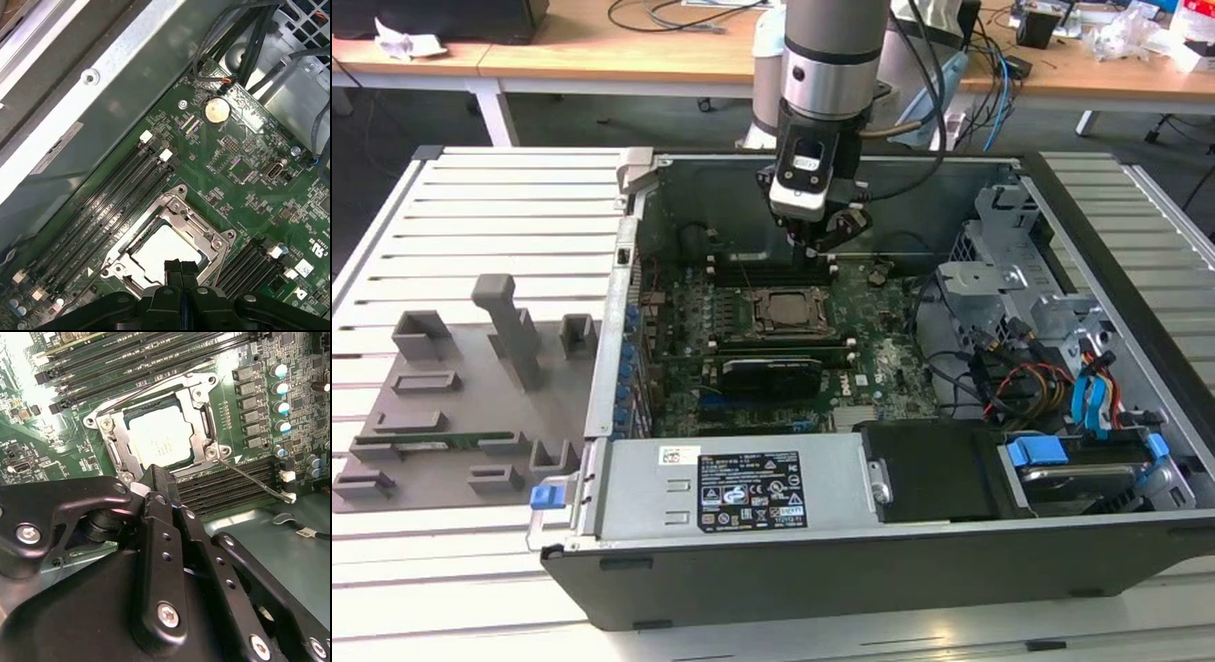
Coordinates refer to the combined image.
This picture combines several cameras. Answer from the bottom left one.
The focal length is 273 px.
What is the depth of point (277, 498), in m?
0.24
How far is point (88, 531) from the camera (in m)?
0.11
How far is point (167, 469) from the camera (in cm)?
22.3
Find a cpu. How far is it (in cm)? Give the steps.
Pixel: (159, 436)
Endpoints: (130, 449), (191, 428)
Apparent size = √((191 − 130)² + (449 − 428)²) = 65 px
True size ≈ 4.9 cm
Depth = focal length × true size ÷ apparent size = 273 × 4.9 ÷ 65 = 20.6 cm
